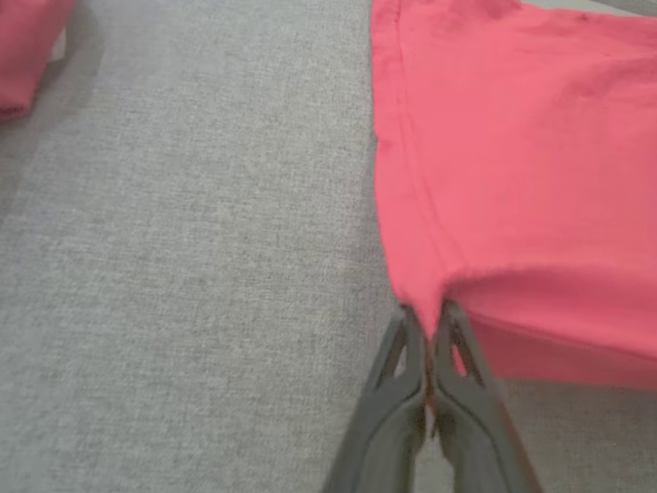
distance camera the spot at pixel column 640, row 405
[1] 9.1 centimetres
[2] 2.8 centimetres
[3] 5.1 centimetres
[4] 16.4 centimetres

4

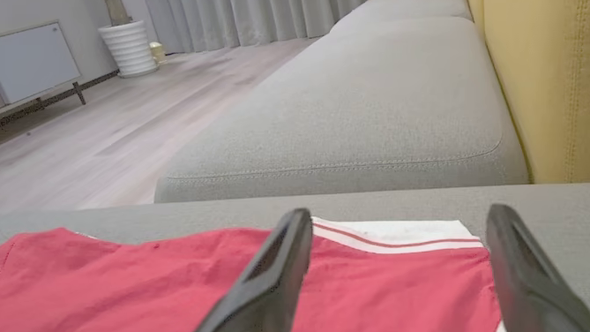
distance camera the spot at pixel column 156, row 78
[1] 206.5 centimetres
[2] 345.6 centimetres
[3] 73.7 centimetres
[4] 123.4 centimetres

2

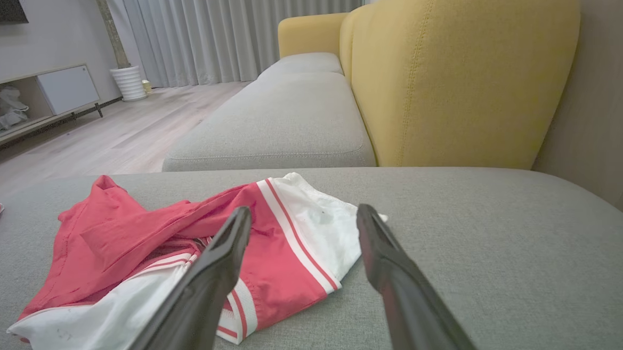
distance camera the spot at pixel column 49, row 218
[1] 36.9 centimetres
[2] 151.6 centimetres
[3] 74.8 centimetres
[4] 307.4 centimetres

1

